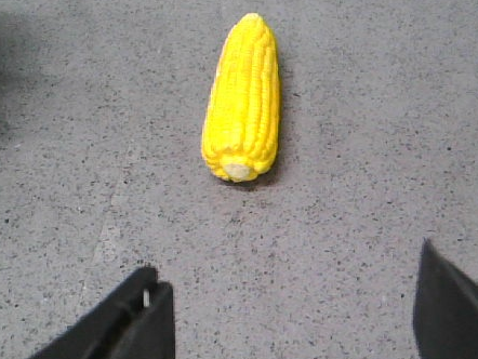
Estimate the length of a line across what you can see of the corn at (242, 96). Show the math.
True size ≈ 5.0 cm
Edge pixels: (209, 94), (280, 100)
Apparent size = sqrt((280 - 209)^2 + (100 - 94)^2) = 71 px
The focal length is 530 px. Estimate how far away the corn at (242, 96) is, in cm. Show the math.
Depth = focal length * true size / apparent size = 530 * 5.0 / 71 = 37.3 cm
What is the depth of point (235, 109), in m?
0.356
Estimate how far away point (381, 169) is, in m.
0.385
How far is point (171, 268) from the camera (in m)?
0.325
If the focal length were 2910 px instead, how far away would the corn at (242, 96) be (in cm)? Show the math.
Depth = focal length * true size / apparent size = 2910 * 5.0 / 71 = 204.9 cm
